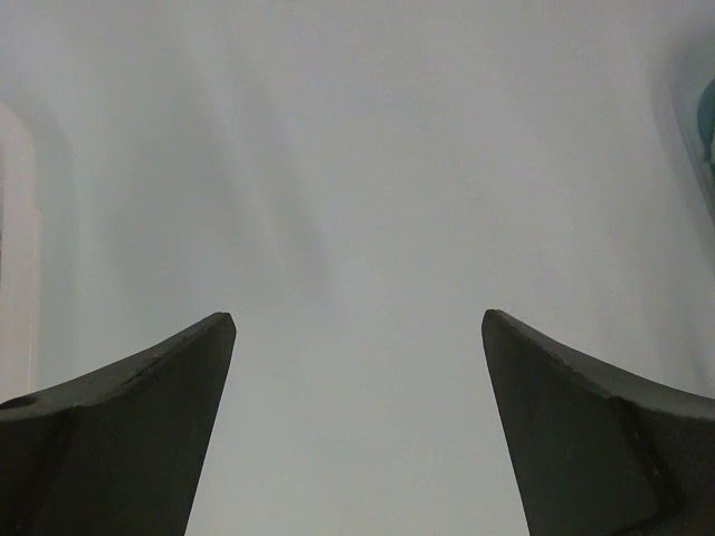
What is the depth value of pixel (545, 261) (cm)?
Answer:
about 42.3 centimeters
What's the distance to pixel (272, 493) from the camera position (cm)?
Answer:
about 34.6 centimeters
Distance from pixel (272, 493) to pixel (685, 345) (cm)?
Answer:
about 44.7 centimeters
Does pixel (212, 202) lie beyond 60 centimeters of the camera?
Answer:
no
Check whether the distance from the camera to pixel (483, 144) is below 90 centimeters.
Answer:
yes
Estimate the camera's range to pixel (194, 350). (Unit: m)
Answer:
about 0.117 meters
